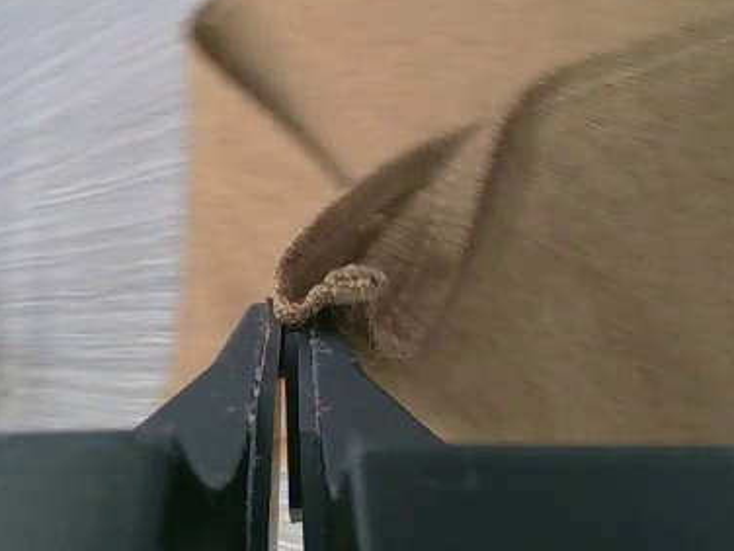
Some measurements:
Checking the spot at (537, 264) against the spot at (223, 28), the farther from the camera turns out to be the spot at (223, 28).
The depth of the spot at (20, 211) is 51.3 cm.
The spot at (719, 106) appears at a camera distance of 22.3 cm.
The camera sees the spot at (524, 442) at a depth of 25.2 cm.
The distance between the lens and the spot at (106, 57) is 46.3 cm.
From the lens, the spot at (8, 473) is about 3.3 cm away.
